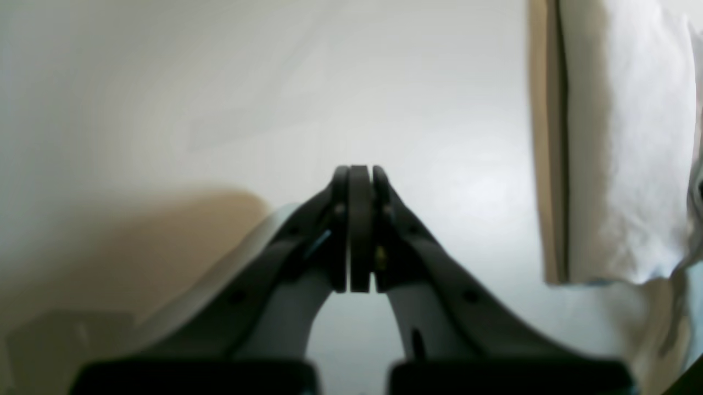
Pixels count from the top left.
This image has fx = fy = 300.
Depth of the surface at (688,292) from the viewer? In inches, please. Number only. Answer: 9.0
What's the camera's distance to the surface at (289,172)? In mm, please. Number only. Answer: 163
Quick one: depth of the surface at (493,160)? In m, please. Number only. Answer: 0.195
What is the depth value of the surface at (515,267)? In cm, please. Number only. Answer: 19.4
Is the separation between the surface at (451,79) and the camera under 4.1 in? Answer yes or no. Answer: no
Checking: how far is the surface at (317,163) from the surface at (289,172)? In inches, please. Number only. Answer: 0.6
